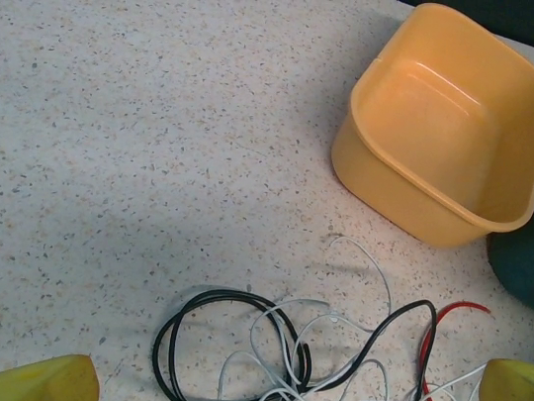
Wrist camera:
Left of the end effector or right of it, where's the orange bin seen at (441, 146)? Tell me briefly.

Horizontally, the orange bin seen at (441, 146) is offset from the gripper to the right.

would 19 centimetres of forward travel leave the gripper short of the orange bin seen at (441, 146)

yes

